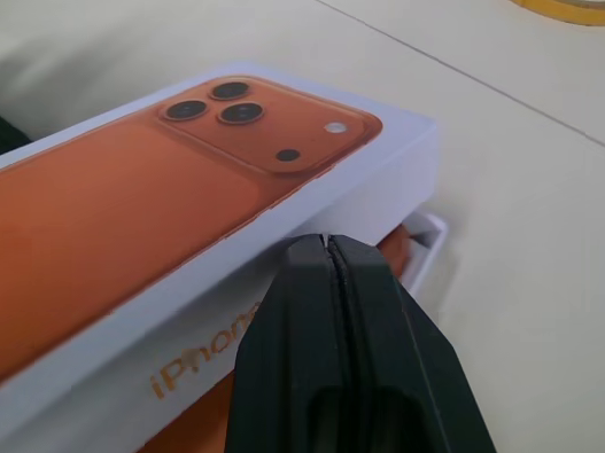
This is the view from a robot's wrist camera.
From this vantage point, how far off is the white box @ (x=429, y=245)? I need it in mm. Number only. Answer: 170
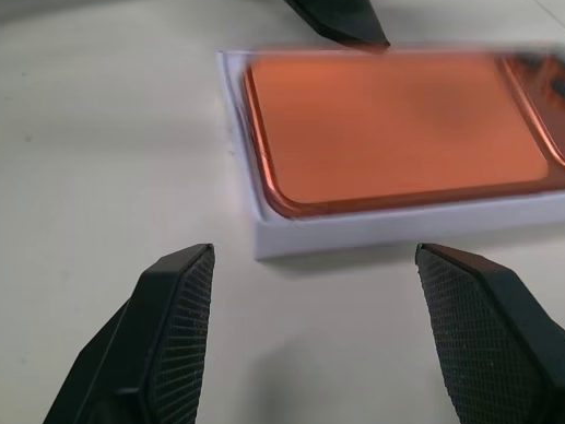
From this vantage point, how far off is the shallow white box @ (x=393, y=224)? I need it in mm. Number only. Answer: 153
